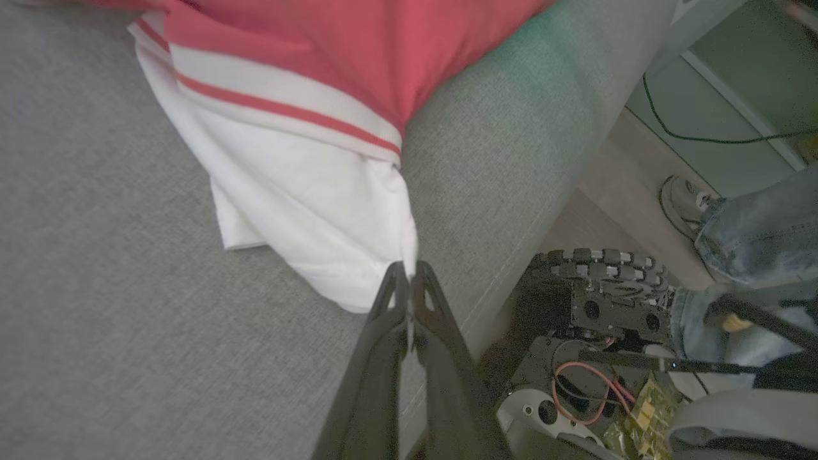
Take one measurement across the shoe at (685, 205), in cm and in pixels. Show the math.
True span ≈ 11.7 cm
Edges: (659, 188), (702, 217)
Span in the image = √((702 − 659)² + (217 − 188)²) = 52 px
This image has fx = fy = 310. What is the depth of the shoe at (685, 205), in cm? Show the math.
Distance from the camera = focal length × true span / span in the image = 310 × 11.7 / 52 = 69.8 cm
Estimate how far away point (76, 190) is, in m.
0.120
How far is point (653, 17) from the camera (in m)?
0.300
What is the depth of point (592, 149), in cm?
24.2
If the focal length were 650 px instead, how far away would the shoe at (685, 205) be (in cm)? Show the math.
Distance from the camera = focal length × true span / span in the image = 650 × 11.7 / 52 = 146.2 cm
